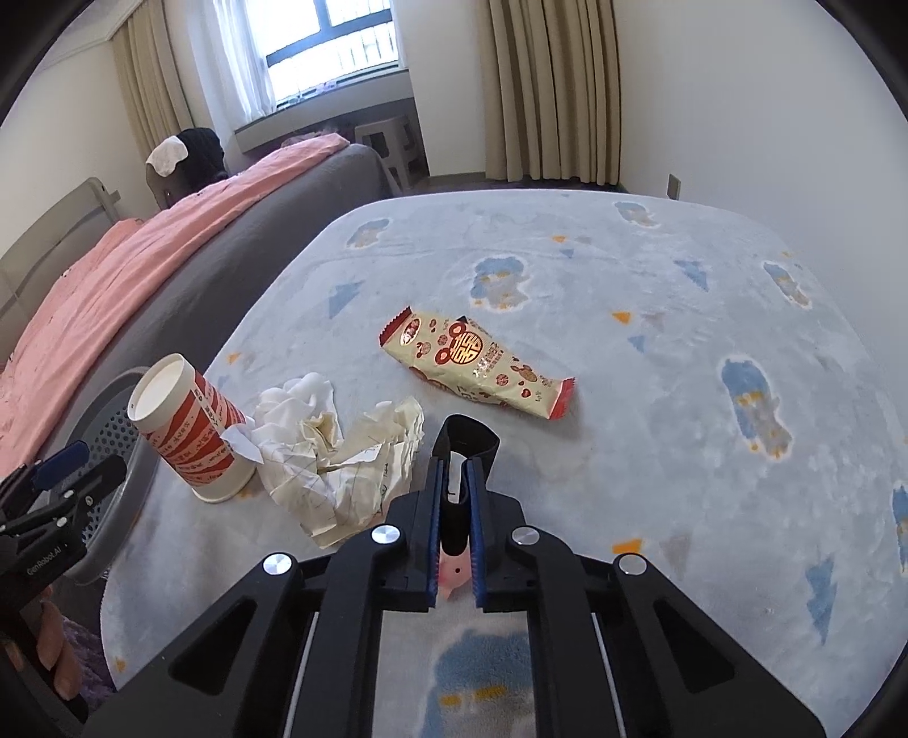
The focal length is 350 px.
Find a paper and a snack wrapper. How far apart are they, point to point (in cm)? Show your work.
Paper: pixel (335, 482), depth ≈ 14.4 cm
Snack wrapper: pixel (449, 352), depth ≈ 20.8 cm
Offset in the image plane ≈ 8.0 cm
Depth offset = 20.8 - 14.4 = 6.4 cm
Straight-line distance = √(offset in the image plane² + depth offset²) = √(8.0² + 6.4²) = 10.2 cm
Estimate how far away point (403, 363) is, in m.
0.225
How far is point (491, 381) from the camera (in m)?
0.190
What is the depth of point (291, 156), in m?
0.736
